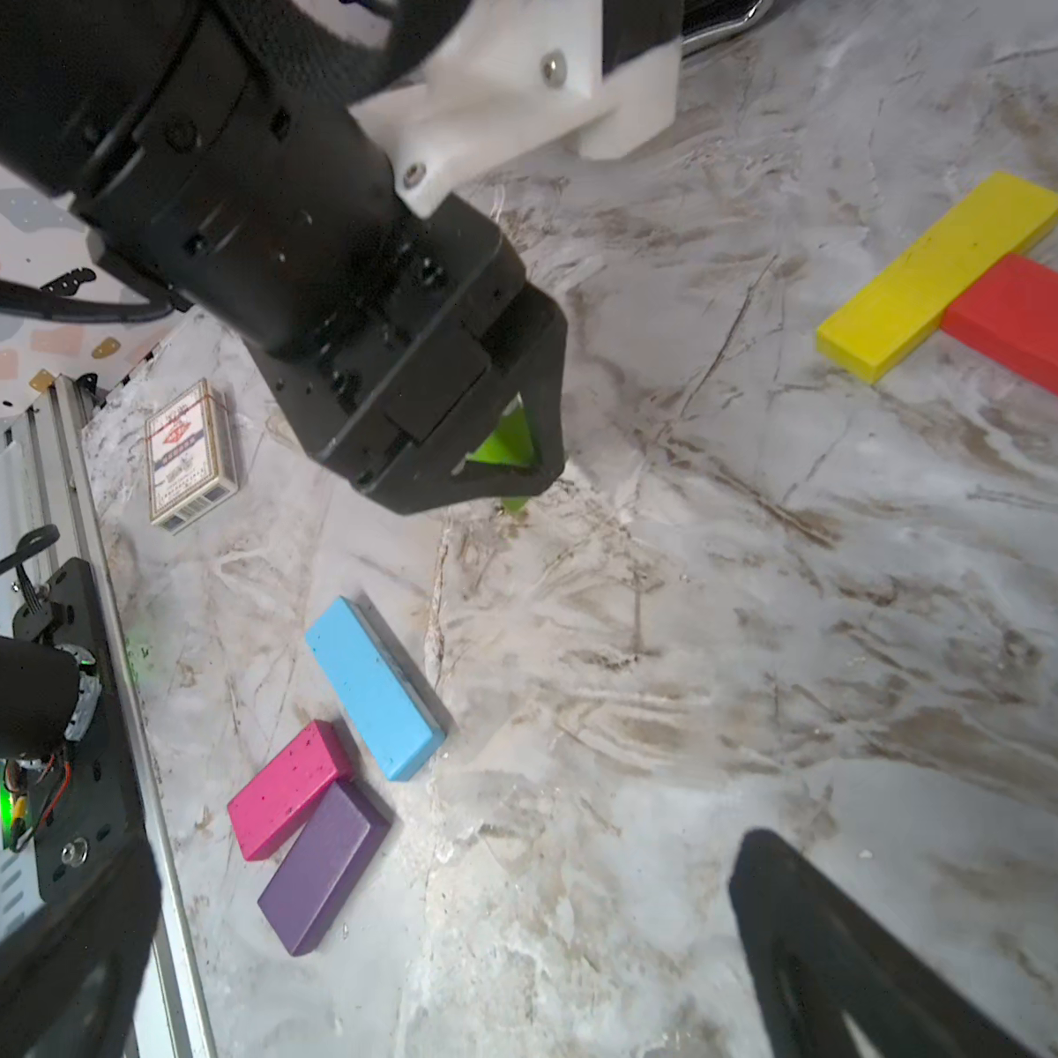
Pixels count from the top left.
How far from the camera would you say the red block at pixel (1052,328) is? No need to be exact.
Around 21 cm.

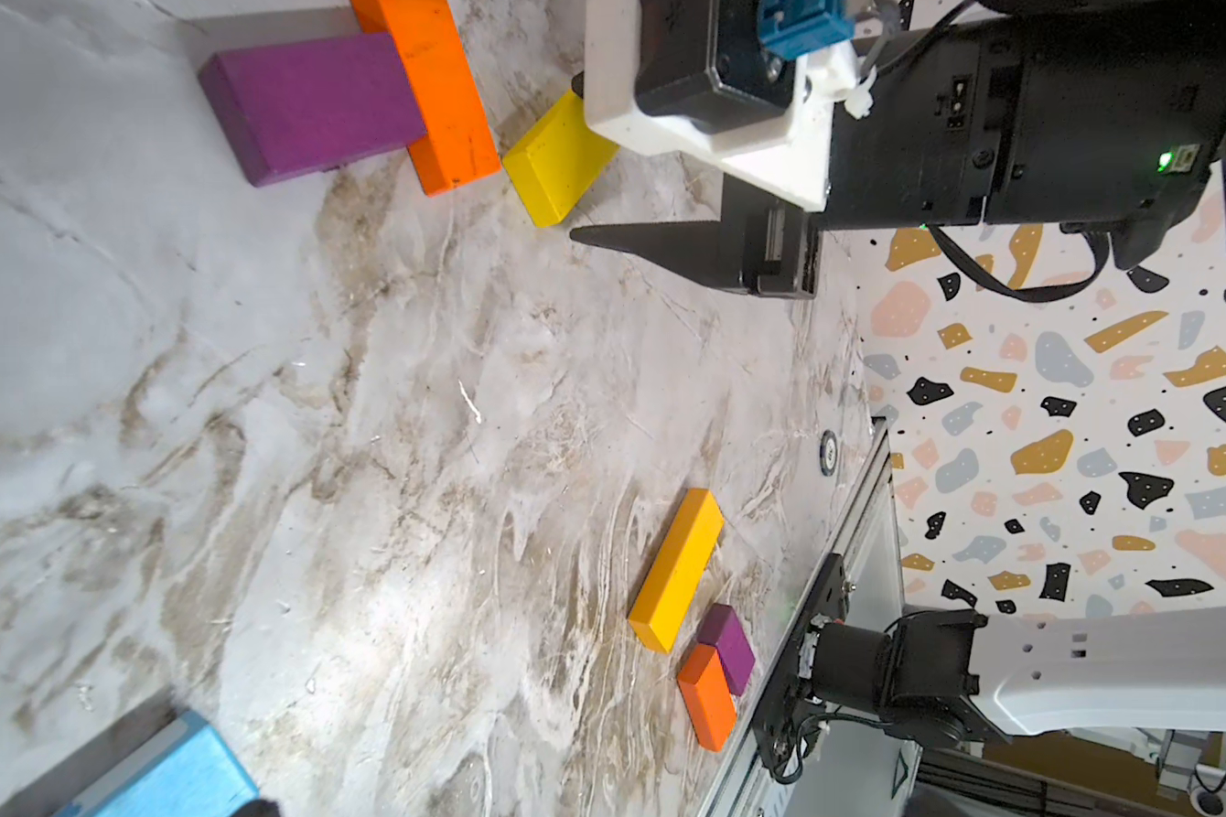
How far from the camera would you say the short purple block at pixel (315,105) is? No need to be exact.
Around 18 cm.

